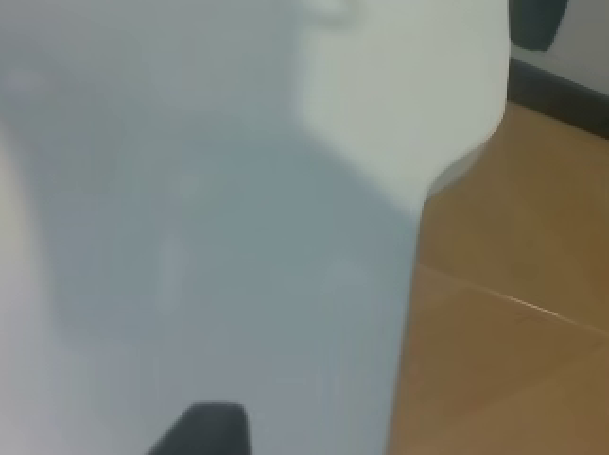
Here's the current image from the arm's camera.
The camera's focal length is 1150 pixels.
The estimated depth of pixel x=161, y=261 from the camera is 293 mm.
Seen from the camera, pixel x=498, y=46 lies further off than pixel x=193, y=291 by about 96 mm.
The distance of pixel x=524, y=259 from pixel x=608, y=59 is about 325 mm.
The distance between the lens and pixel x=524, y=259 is 1521 mm.
